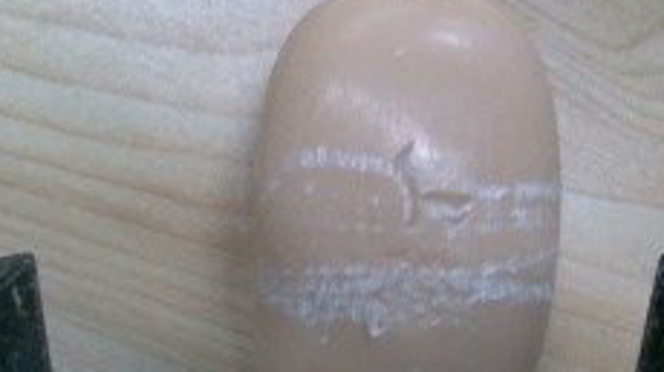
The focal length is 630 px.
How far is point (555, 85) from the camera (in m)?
0.132
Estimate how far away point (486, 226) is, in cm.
10.8
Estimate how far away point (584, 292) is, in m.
0.137
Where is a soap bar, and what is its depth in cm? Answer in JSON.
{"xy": [405, 246], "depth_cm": 10.7}
